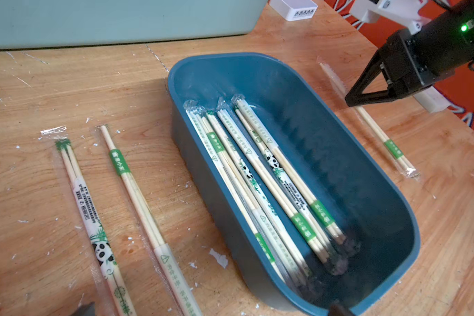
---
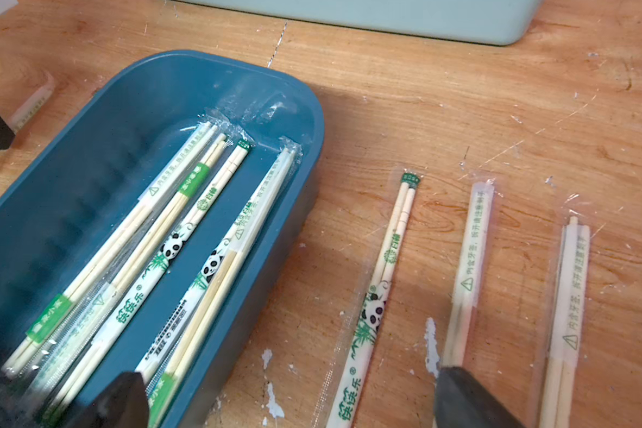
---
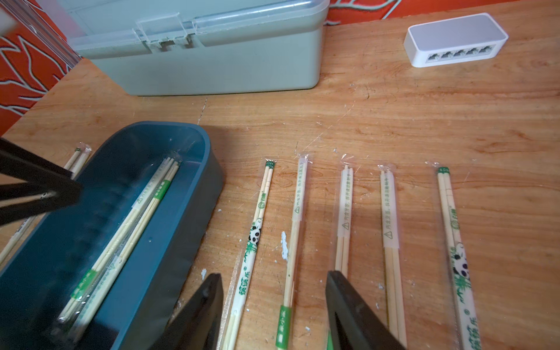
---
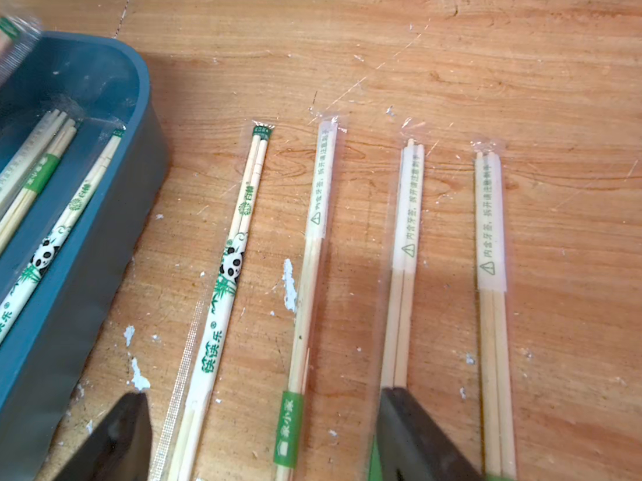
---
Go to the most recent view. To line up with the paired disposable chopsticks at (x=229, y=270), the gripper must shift left.
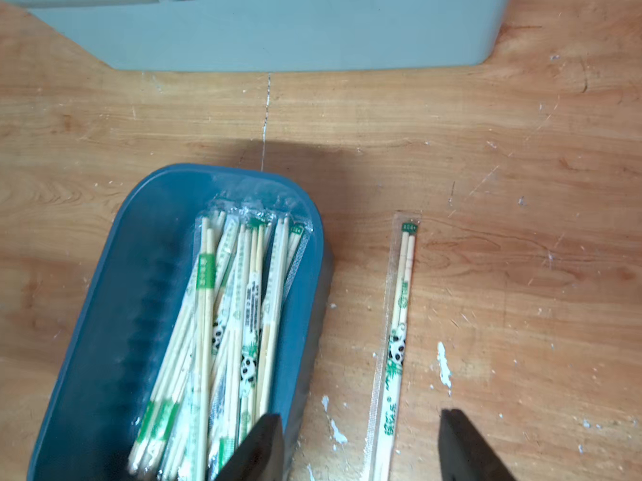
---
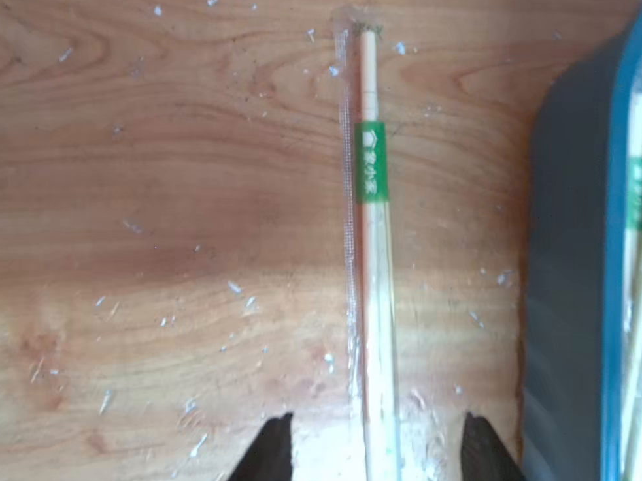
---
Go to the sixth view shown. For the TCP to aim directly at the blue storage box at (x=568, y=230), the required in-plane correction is 6.1 cm to the right and 1.7 cm up.
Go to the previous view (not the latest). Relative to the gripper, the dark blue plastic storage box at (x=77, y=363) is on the left.
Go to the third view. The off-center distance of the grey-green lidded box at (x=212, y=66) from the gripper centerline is 9.9 cm to the left.
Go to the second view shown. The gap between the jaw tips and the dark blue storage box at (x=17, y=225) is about 21.8 cm.
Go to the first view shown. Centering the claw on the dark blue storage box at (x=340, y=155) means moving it 14.2 cm to the right and 0.1 cm up.
